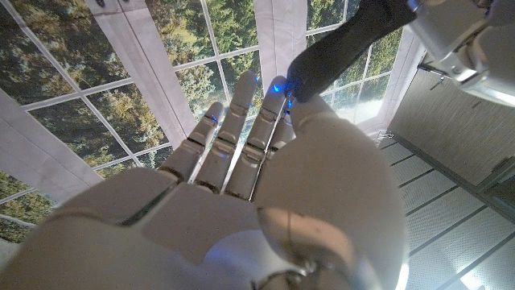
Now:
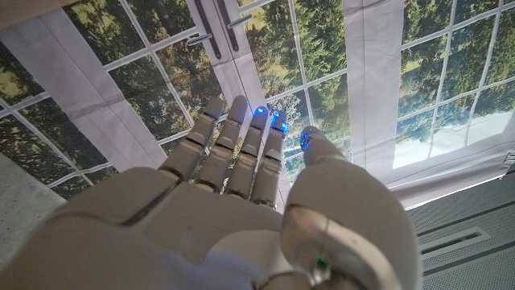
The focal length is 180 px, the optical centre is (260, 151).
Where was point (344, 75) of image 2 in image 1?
[256, 52]
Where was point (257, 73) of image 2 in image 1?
[159, 35]
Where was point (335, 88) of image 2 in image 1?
[248, 64]
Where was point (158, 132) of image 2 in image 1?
[21, 94]
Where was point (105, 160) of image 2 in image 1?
out of view
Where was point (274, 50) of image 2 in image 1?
[178, 10]
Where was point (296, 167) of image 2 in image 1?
hidden
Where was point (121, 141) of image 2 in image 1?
out of view
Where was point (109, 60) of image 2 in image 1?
out of view
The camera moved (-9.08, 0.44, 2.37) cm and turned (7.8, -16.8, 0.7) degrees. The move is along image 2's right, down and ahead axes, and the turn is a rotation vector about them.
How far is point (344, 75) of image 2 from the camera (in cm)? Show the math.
Match in image 1: (256, 52)
Lens distortion: small, but non-square pixels can throw off triangulation
Depth by eye: about 48.5 cm
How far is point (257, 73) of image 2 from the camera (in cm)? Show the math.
Match in image 1: (159, 35)
Lens distortion: small, but non-square pixels can throw off triangulation
Depth by eye: about 45.7 cm
